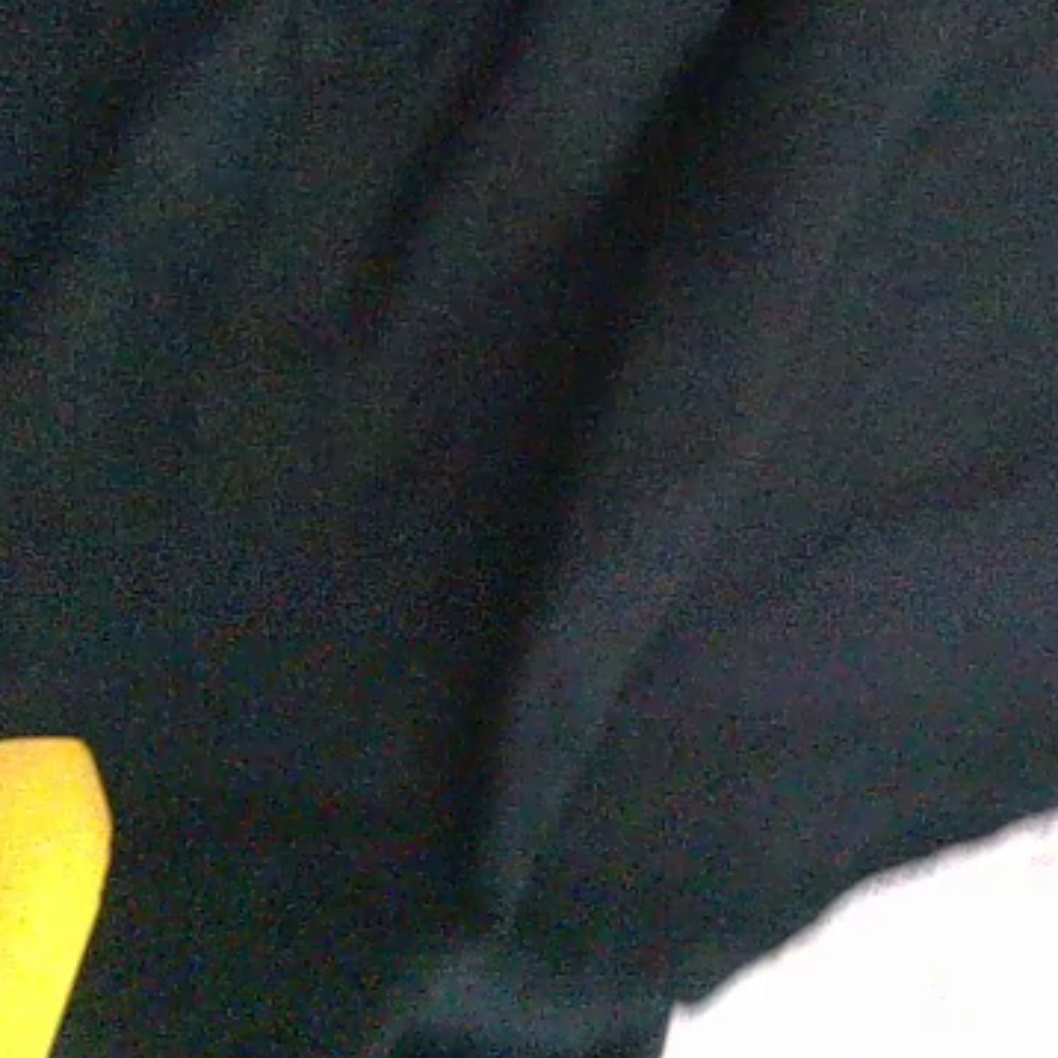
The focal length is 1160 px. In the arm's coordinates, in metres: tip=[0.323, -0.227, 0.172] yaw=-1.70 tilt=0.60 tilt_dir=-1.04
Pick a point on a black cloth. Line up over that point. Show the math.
Black cloth: at (633, 391)
Spot straight below the gripper: (289, 487)
Error right in the picture ≈ 0.070 m
Error up in the picture ≈ 0.016 m
Picture right, in the arm's axes = (cos(yaw), sin(yaw)) = (cos(-1.70), sin(-1.70)) = (-0.129, -0.992)
Picture up, in the arm's axes = (-sin(yaw), cos(yaw)) = (0.992, -0.129)
Move = error right × picture right + error up × picture up = 0.070 × (-0.129, -0.992) + 0.016 × (0.992, -0.129) = (0.007, -0.072) m
New position = tip + move = (0.323, -0.227) + (0.007, -0.072) = (0.330, -0.299) m
Distance to move = √(0.007² + (-0.072)²) = 0.072 m
Lined up before the move (within 0.02 m)? 0.072 ≥ 0.02, so no
